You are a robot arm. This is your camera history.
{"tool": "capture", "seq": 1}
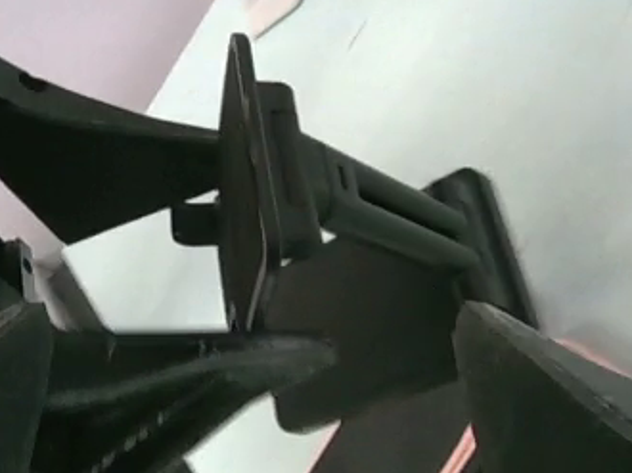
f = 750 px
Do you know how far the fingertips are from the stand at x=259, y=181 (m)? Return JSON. {"value_m": 0.043}
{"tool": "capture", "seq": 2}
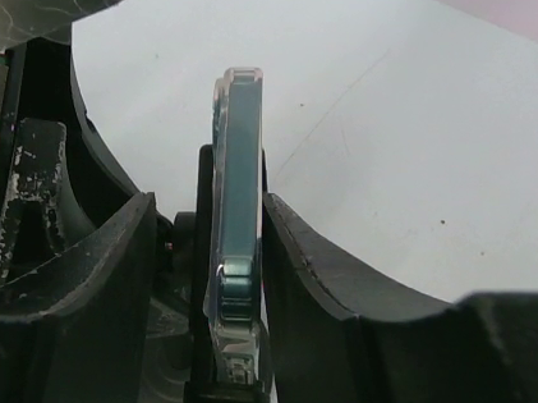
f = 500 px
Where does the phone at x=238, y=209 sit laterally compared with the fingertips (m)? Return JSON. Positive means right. {"right_m": 0.009}
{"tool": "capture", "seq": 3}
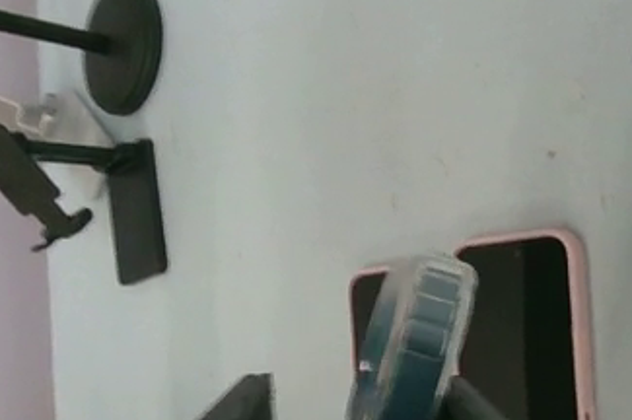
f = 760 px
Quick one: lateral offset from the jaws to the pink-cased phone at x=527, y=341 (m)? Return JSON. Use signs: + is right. {"right_m": 0.086}
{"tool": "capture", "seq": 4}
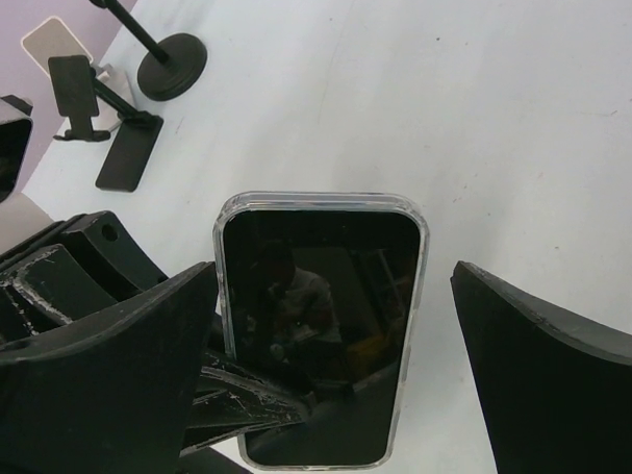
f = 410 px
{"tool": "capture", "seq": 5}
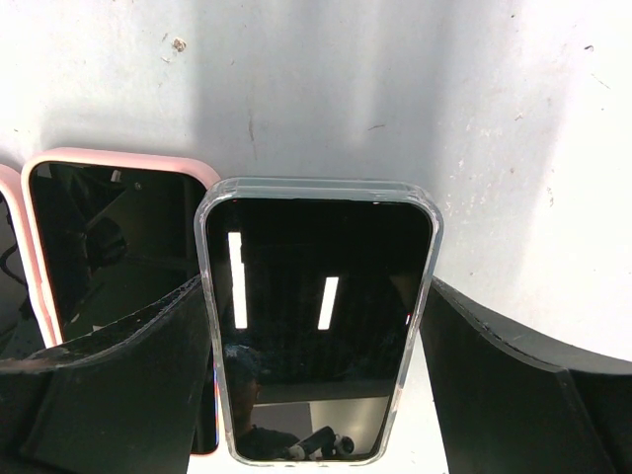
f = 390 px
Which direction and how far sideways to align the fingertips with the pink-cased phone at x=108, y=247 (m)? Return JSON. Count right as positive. {"right_m": -0.088}
